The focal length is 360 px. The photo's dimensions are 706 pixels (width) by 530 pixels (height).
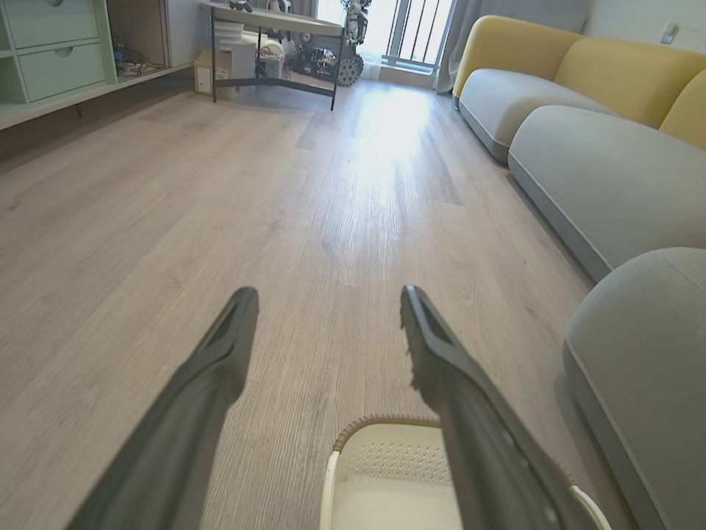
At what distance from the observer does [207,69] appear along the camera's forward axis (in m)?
2.00

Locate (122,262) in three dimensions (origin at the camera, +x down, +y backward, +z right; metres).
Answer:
(-0.006, -0.840, -0.557)

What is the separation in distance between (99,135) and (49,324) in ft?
3.62

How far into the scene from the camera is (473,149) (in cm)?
206.5

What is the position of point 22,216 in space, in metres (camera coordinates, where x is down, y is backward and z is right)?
(-0.133, -0.919, -0.906)

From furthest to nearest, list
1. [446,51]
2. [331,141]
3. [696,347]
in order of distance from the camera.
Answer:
[446,51] > [331,141] > [696,347]

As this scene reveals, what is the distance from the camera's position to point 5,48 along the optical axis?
3.094ft

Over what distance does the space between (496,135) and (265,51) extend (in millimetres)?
1802

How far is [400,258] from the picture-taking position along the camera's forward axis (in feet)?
3.41

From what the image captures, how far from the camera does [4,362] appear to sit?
0.59m

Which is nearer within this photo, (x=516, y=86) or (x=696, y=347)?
(x=696, y=347)

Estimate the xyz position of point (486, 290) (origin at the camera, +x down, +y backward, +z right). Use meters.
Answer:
(0.067, -0.981, 0.357)

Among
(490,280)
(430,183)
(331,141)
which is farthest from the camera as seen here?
(331,141)

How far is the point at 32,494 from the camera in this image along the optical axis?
450 mm

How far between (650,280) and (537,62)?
2.61 meters

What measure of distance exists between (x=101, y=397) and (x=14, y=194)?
840 millimetres

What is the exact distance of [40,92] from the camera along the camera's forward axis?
108.9cm

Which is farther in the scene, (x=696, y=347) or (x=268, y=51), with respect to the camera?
(x=268, y=51)

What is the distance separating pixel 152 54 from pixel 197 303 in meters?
1.68

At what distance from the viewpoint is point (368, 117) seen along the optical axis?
90.37 inches

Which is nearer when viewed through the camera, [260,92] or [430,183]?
[430,183]

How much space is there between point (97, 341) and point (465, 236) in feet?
3.42

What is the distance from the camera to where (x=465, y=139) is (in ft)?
7.21
